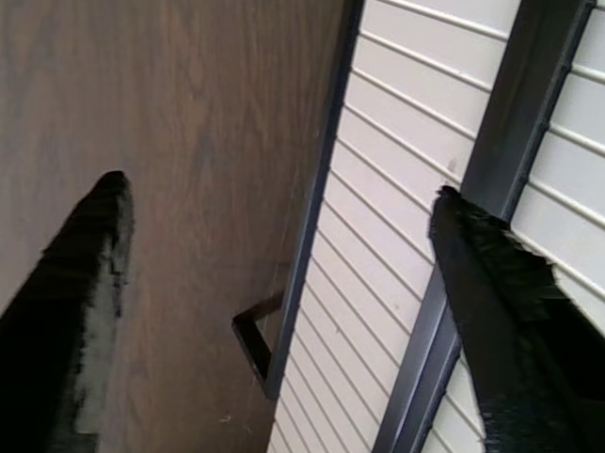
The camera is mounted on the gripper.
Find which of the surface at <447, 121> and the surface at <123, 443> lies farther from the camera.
The surface at <123, 443>.
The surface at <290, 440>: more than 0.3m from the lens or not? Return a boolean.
True
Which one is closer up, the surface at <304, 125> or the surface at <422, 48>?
It looks like the surface at <422, 48> is nearer.
